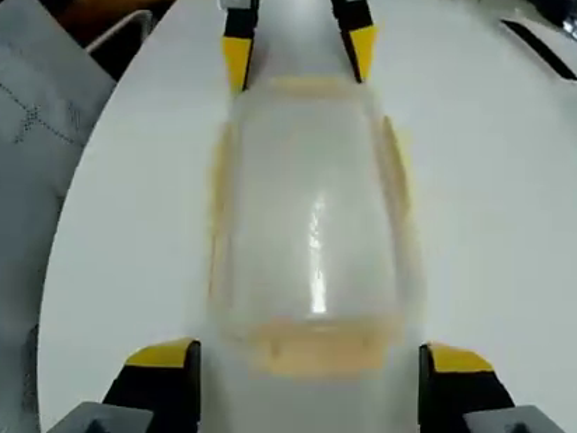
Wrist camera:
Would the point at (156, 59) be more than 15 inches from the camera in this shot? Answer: no
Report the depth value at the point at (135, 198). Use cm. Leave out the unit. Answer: 18.0
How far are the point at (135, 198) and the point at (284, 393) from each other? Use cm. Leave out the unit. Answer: 15.0
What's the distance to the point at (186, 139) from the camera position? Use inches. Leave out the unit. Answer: 7.9
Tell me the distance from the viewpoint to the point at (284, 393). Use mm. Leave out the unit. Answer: 125
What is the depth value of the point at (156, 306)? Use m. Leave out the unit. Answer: 0.147
